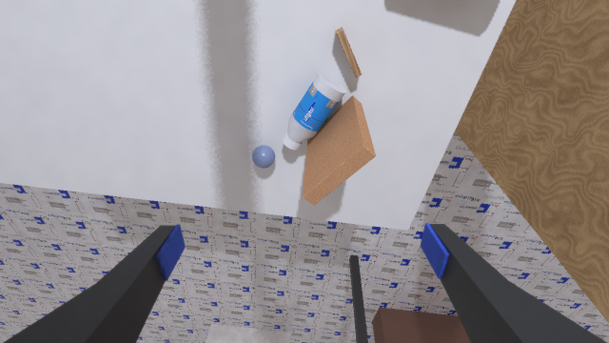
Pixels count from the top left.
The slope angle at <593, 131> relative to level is 90 degrees.
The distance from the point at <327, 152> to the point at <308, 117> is 6.6 cm.
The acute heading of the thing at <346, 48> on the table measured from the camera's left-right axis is 61 degrees.
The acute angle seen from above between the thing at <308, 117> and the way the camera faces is 27 degrees.
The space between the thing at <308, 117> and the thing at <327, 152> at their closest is 0.6 cm.
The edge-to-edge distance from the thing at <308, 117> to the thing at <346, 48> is 2.2 cm.
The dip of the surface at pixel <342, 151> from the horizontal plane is 90 degrees.
